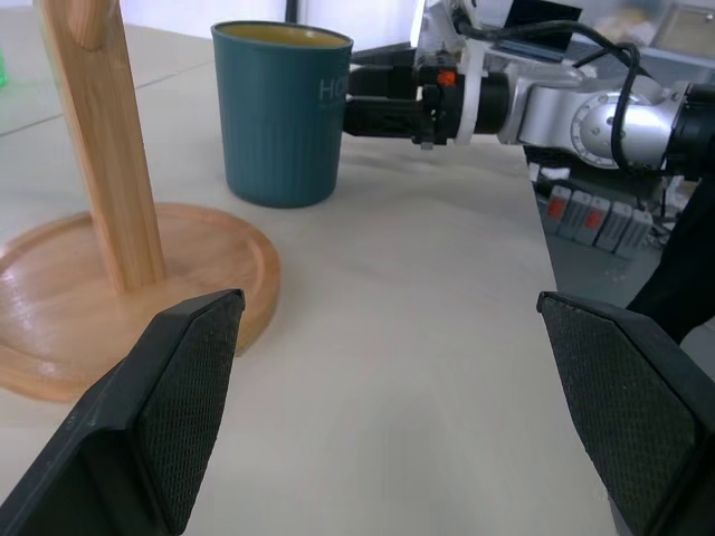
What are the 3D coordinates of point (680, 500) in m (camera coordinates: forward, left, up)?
(0.061, -0.046, -0.033)

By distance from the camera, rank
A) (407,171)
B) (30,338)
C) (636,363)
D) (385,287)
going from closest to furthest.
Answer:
(636,363), (30,338), (385,287), (407,171)

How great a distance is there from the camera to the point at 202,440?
3.02 inches

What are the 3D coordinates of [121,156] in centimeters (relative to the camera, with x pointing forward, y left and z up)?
(17.0, 9.2, 4.4)

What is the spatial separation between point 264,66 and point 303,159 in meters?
0.059

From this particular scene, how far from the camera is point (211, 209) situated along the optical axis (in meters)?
0.261

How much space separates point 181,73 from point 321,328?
454 mm

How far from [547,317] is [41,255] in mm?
233

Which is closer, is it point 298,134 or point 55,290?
point 55,290

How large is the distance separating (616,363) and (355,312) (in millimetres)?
157

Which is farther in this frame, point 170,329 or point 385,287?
point 385,287

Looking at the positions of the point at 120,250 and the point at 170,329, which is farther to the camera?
the point at 120,250

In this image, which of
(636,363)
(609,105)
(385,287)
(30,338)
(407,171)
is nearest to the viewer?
(636,363)

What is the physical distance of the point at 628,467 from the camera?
0.069 metres

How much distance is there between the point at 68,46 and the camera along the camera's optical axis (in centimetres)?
14.4

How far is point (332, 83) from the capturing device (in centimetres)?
26.1

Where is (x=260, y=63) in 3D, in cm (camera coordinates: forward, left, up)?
(24.1, 5.3, 11.4)

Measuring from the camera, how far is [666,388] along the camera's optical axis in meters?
0.063

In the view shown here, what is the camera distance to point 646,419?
0.218 ft

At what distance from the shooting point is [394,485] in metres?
0.152

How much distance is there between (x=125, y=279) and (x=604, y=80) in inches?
13.71

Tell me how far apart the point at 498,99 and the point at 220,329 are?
0.319 meters

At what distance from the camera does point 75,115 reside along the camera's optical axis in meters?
0.156
